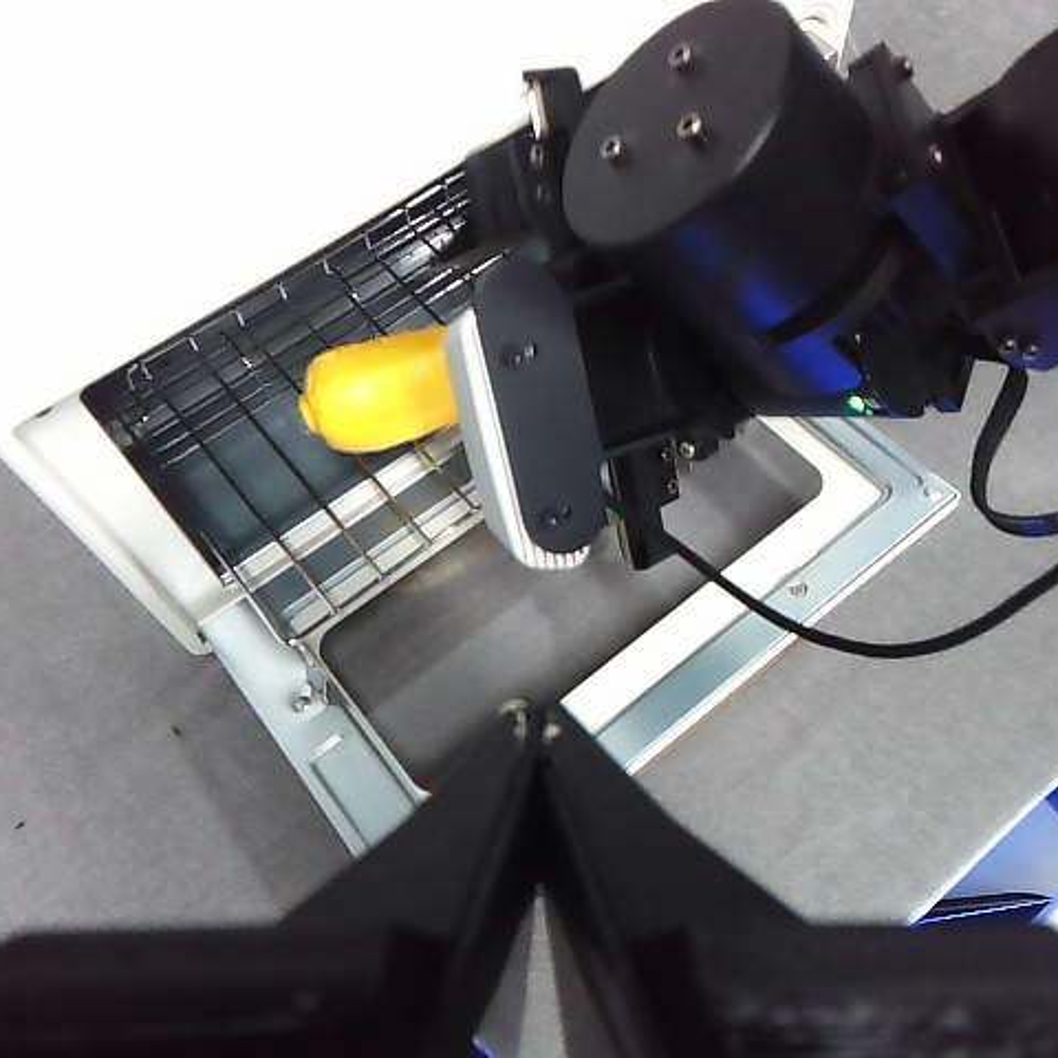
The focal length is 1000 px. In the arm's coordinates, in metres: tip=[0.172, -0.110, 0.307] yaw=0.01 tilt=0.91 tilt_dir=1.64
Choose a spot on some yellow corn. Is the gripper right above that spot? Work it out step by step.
Yellow corn: pixel (371, 395)
Spot straight below the gripper: (600, 1023)
Error right in the image ≈ -0.069 m
Error up in the image ≈ 0.182 m
Image right, in the arm's axes = (cos(yaw), sin(yaw)) = (cos(0.01), sin(0.01)) = (1.000, 0.010)
Image up, in the arm's axes = (-sin(yaw), cos(yaw)) = (-0.010, 1.000)
Move = error right * image right + error up * image up = -0.069 * (1.000, 0.010) + 0.182 * (-0.010, 1.000) = (-0.071, 0.181) m
New position = tip + move = (0.172, -0.110) + (-0.071, 0.181) = (0.101, 0.071) m
Distance to move = sqrt((-0.071)^2 + 0.181^2) = 0.194 m
Lined up (within 0.02 m)? 0.194 >= 0.02, so no
